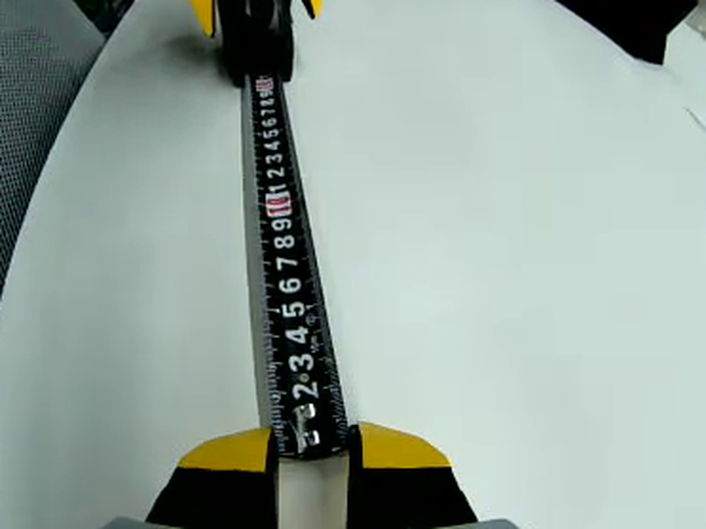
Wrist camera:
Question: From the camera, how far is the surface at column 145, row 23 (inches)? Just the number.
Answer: 11

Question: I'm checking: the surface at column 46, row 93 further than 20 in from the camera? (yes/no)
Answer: No.

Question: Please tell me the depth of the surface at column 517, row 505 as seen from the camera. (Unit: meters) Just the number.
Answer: 0.12

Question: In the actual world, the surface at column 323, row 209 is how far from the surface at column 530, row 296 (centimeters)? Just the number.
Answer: 10

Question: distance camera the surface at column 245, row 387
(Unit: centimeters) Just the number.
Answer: 14

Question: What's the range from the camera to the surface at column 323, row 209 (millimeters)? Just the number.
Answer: 182

